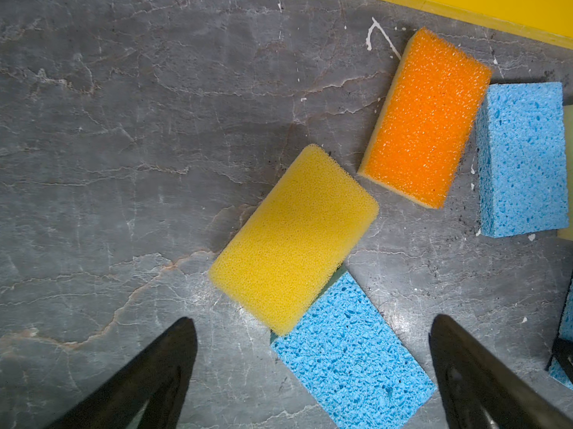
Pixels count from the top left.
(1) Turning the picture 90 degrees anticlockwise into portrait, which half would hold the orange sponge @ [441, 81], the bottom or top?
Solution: Top
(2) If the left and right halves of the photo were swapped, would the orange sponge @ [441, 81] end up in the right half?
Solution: No
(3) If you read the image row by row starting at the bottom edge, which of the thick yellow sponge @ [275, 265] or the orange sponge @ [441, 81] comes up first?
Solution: The thick yellow sponge
